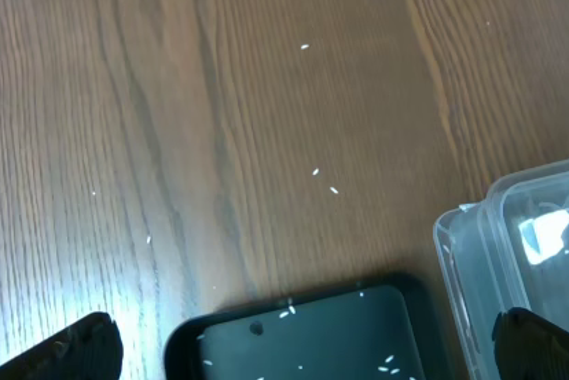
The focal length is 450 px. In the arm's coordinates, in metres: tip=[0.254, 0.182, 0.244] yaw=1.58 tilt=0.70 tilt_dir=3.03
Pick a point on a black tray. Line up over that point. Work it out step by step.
Black tray: at (315, 346)
Going straight down, the gripper lands at: (269, 300)
Error right in the picture ≈ 0.036 m
Error up in the picture ≈ -0.032 m
Picture right, in the arm's axes = (cos(yaw), sin(yaw)) = (cos(1.58), sin(1.58)) = (-0.009, 1.000)
Picture up, in the arm's axes = (-sin(yaw), cos(yaw)) = (-1.000, -0.009)
Move = error right × picture right + error up × picture up = 0.036 × (-0.009, 1.000) + (-0.032) × (-1.000, -0.009) = (0.032, 0.036) m
Target = tip + move = (0.254, 0.182) + (0.032, 0.036) = (0.286, 0.218) m
Length of the move = √(0.032² + 0.036²) = 0.048 m
Already lined up (within 0.02 m)? 0.048 ≥ 0.02, so no
